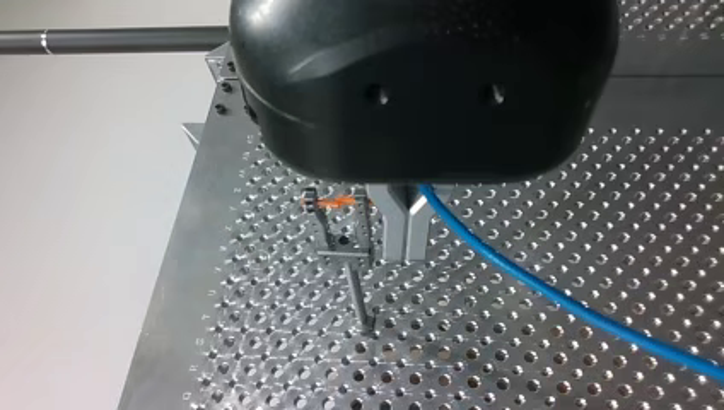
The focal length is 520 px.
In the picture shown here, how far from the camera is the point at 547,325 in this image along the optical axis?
14.87 inches

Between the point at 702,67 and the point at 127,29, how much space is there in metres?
0.63

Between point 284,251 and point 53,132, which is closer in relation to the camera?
point 284,251

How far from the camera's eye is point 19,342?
0.43 metres

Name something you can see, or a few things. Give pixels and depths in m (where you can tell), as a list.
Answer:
- clip post (342, 245): 0.287 m
- blue cable (548, 291)

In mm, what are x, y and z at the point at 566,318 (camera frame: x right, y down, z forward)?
(145, 71, 381)

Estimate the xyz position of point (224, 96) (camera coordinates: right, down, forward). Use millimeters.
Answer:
(-145, -126, 526)

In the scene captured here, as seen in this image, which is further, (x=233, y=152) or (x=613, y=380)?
(x=233, y=152)

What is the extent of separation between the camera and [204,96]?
1.864 ft

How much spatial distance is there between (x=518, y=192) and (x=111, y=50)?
511 mm

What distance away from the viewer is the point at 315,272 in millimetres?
417

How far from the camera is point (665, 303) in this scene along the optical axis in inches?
14.91

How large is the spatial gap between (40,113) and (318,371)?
0.45 metres

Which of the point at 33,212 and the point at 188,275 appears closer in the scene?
the point at 188,275

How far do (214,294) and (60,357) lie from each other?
0.446ft

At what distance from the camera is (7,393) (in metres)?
0.41

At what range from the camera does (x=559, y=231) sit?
41.7 centimetres

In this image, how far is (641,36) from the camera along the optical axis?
52.5 cm
